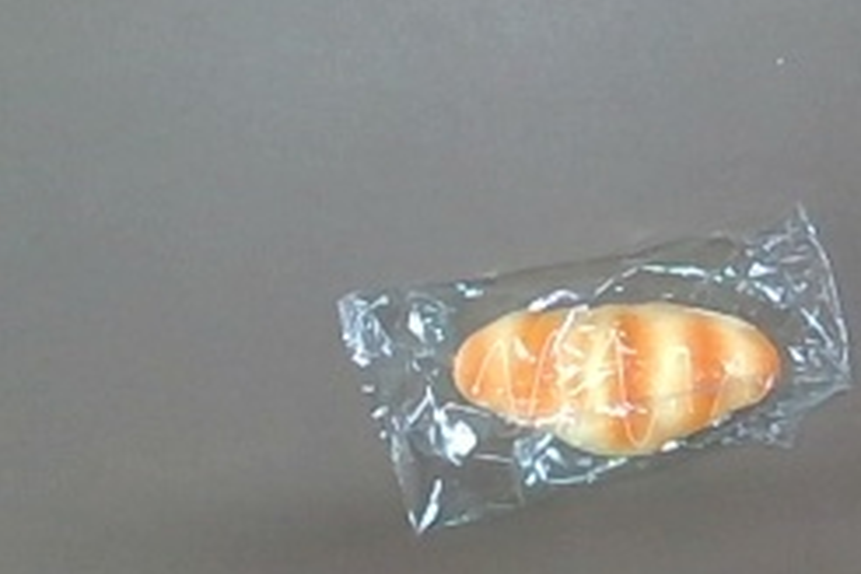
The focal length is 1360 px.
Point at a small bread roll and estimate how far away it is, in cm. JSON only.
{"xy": [617, 376], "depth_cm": 54.0}
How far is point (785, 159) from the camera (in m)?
0.56
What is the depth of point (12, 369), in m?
0.56
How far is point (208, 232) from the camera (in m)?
0.56
